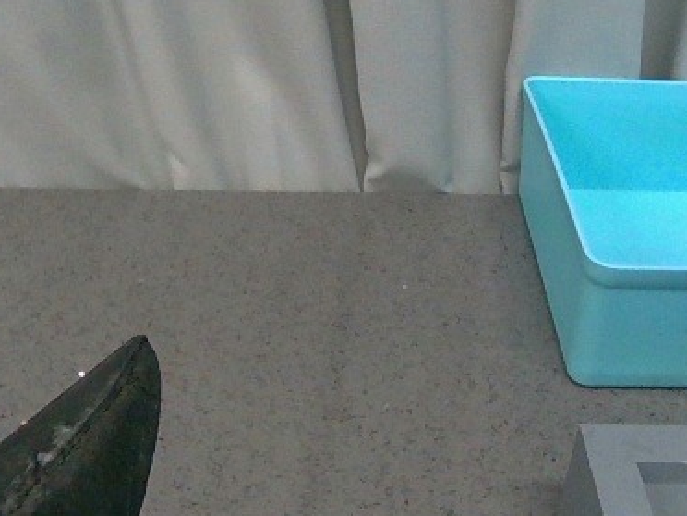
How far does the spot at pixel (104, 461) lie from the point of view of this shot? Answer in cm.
8.4 centimetres
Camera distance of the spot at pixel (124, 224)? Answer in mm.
602 millimetres
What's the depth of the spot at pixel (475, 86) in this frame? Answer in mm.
586 millimetres
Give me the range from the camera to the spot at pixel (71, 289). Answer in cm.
53.6 centimetres
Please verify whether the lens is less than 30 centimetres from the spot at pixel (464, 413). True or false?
false
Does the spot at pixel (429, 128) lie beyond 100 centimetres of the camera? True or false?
false
